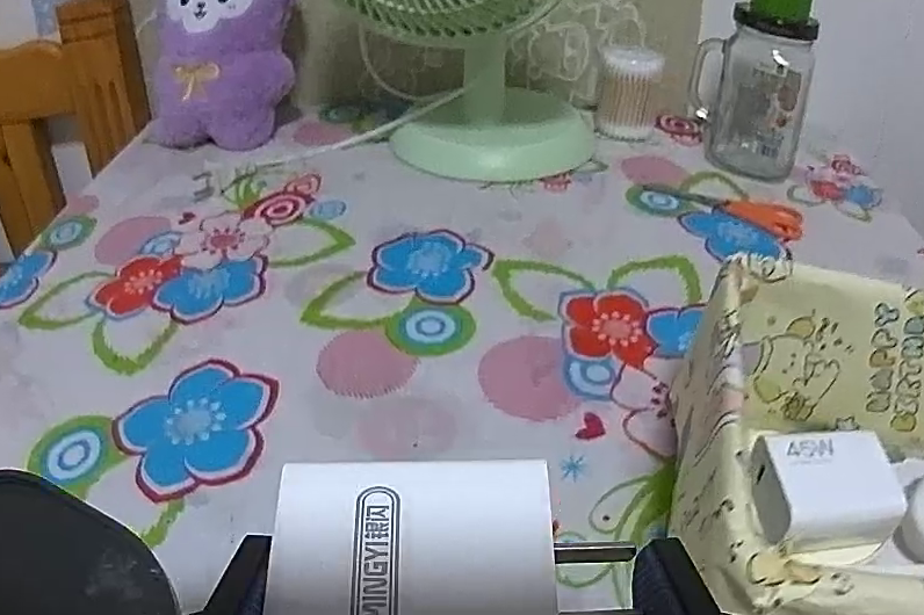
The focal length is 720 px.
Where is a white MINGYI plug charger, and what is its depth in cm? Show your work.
Pixel: (410, 585)
Edge pixels: (267, 585), (555, 585)
Size in pixels = 555 - 267 = 288 px
Real size ~ 4.4 cm
Distance from the camera = focal length * real size / size in pixels = 720 * 4.4 / 288 = 11.0 cm
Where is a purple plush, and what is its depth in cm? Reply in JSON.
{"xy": [224, 28], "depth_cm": 53.5}
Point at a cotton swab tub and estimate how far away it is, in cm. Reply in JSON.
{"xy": [630, 92], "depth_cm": 57.9}
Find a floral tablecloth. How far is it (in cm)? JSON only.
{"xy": [352, 318], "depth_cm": 40.6}
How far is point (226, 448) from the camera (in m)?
0.33
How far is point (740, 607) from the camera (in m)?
0.17
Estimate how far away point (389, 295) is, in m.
0.42
